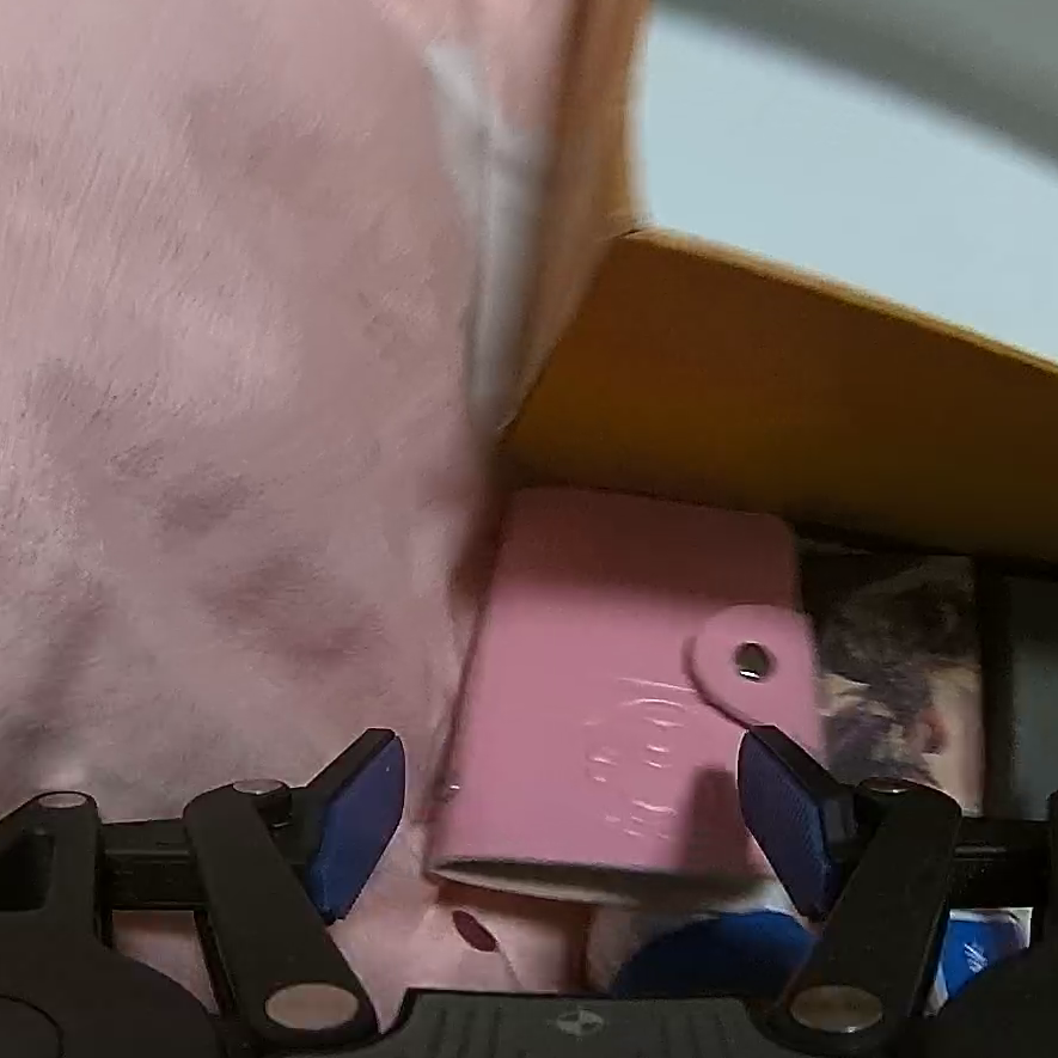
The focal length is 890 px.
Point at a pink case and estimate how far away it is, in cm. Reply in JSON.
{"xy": [609, 705], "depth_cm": 19.0}
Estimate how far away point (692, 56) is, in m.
0.279
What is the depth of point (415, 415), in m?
0.190
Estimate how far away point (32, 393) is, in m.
0.096
